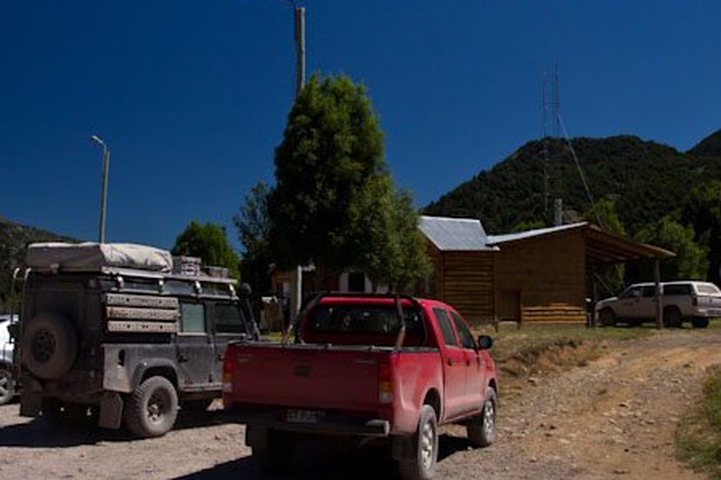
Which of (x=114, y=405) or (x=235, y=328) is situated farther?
(x=235, y=328)

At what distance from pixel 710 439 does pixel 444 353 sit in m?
3.71

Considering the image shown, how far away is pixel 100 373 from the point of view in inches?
411

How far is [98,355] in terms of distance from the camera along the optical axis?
34.4ft

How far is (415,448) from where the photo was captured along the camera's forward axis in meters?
8.21

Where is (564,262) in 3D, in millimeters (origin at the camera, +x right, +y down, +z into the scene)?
(9035, 983, 37424)

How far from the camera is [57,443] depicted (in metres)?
10.8

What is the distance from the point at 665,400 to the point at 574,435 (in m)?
3.06

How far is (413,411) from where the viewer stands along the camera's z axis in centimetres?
816

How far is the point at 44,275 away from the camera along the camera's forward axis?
11.2 meters

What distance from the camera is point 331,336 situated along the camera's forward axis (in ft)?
32.4

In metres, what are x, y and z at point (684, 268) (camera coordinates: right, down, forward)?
(22.86, 2.00, 59.96)

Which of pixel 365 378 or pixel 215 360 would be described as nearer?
pixel 365 378

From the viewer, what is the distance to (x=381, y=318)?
9844 mm

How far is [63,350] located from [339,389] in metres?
4.35

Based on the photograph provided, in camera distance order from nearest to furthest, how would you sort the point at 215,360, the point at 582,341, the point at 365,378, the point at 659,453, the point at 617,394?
the point at 365,378 → the point at 659,453 → the point at 215,360 → the point at 617,394 → the point at 582,341

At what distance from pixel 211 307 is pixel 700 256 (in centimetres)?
5705

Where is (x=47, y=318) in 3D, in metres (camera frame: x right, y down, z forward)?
(-4.06, 1.02, 10.56)

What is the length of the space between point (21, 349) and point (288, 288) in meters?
32.0

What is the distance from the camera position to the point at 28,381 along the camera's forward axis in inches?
422

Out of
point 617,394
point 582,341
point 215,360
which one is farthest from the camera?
point 582,341

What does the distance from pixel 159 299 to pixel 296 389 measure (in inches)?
159

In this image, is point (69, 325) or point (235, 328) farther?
point (235, 328)
